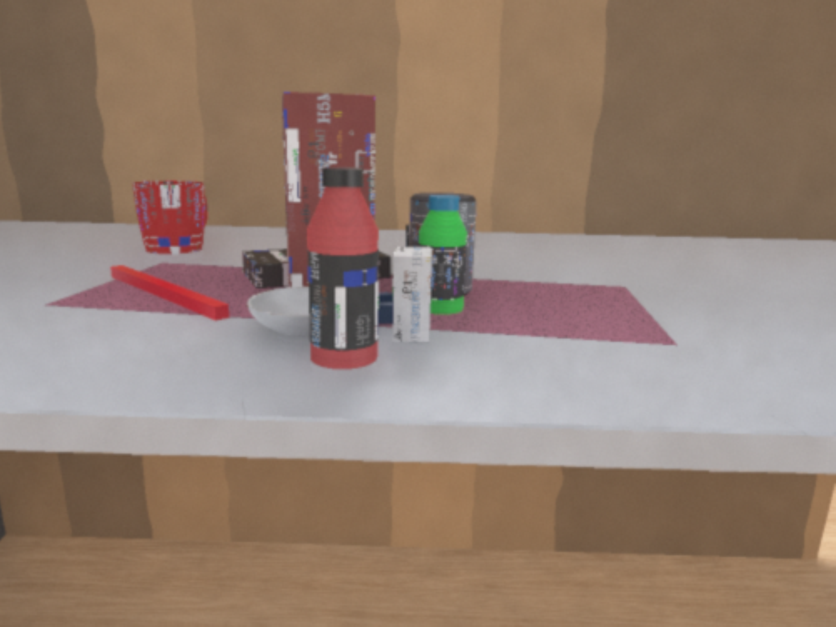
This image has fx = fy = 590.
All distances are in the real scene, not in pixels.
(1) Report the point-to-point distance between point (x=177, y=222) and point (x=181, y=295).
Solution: approx. 11.7 in
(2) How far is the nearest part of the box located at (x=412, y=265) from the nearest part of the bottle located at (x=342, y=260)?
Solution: approx. 1.0 in
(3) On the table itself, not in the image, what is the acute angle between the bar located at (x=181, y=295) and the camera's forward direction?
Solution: approx. 48°
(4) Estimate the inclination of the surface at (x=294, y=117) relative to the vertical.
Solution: approx. 0°
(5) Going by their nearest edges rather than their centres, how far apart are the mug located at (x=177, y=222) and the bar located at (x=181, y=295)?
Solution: approx. 5.5 in
